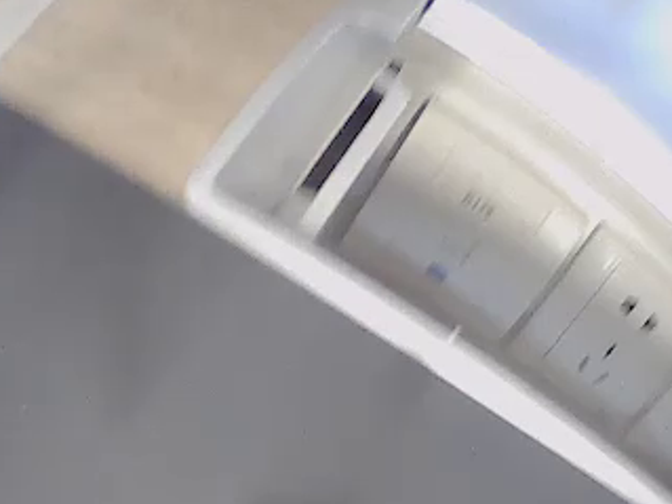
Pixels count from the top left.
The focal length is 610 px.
camera to the spot at (110, 190) distance pls
Use cm. No need to be exact. 14 cm.
What's the distance from my viewpoint to the spot at (662, 237) in cm? No need to be exact. 23 cm.
At what distance from the camera does the spot at (258, 268) appear in cm? No need to be exact. 14 cm.
Give me the range from the camera to the spot at (329, 190). Use cm. No need to be exact. 15 cm.
How far away from the viewer does the spot at (51, 93) sit in cm? No need to be exact. 14 cm.
How far does the spot at (110, 190) sit from the spot at (329, 190) in cm? No need to be exact. 6 cm.
What distance is there between the spot at (167, 439) and the spot at (258, 268) in cm? No need to be exact. 4 cm.
How far does the spot at (51, 93) sit from the spot at (662, 237) in cm? No need to be exact. 25 cm.
